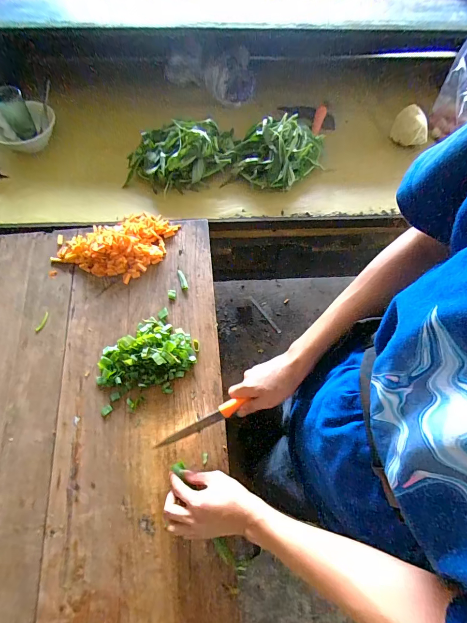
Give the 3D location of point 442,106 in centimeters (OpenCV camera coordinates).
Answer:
(55.1, -54.1, 84.2)

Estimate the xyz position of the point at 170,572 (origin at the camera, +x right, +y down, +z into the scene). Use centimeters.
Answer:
(-8.9, 36.7, 44.9)

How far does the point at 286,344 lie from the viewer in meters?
1.396

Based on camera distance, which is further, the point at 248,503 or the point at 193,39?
the point at 193,39

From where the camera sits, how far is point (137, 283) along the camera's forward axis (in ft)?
2.062

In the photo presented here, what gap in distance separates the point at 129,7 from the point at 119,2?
2.4 cm

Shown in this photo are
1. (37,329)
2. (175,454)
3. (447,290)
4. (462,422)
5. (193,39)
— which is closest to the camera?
(462,422)

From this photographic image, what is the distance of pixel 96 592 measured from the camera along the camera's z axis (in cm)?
44.3

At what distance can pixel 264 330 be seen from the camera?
1.413 metres

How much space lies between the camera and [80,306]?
612 mm

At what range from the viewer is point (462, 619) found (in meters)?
0.223

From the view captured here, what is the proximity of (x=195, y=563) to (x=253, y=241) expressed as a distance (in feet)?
2.151

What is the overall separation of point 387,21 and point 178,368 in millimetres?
1030

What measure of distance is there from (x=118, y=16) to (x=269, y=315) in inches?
42.92

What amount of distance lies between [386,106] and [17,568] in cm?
160.9

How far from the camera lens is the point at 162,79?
841 millimetres

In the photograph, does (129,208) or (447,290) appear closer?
(447,290)

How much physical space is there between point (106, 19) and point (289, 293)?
1127 mm

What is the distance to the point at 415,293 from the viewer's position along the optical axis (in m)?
0.263

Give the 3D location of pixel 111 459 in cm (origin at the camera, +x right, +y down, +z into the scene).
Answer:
(-19.4, 23.7, 50.9)

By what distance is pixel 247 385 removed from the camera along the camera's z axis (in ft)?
1.552

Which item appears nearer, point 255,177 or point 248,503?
point 248,503

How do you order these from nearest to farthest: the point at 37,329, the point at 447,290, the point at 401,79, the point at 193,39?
the point at 447,290 < the point at 37,329 < the point at 193,39 < the point at 401,79
